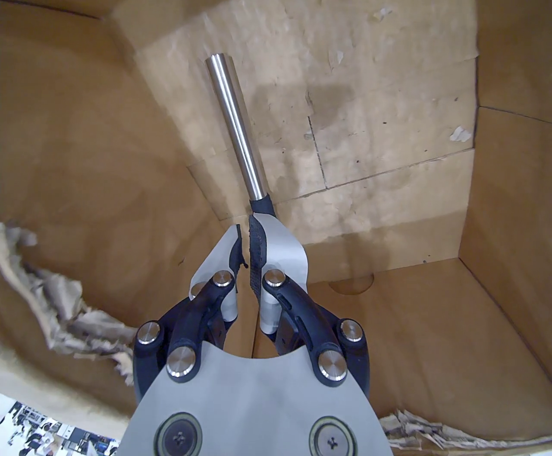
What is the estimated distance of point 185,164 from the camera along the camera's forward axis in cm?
18.3

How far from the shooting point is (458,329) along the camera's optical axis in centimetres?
15.4

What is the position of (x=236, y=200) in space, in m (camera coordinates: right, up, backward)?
(-0.026, 0.019, -0.199)

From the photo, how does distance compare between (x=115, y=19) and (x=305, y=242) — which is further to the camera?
(x=305, y=242)

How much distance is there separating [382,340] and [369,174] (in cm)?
14.2

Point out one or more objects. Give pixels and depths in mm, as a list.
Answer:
- rod [235, 124]: 148 mm
- box floor [388, 129]: 146 mm

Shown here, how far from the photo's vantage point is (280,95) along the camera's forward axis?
0.142 meters

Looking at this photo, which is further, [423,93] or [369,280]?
[369,280]

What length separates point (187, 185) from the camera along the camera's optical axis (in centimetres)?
18.2

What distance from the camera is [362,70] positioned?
12.8cm

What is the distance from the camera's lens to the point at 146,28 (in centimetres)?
12.8

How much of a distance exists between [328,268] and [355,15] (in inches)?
8.34

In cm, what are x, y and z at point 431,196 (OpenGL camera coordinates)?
(14.5, 2.1, -16.9)

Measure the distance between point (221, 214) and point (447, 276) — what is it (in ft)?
0.765

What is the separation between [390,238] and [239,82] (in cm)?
19.0

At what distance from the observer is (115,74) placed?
13.7 cm

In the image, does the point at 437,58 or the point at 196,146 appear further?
the point at 196,146

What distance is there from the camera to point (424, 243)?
0.196 metres
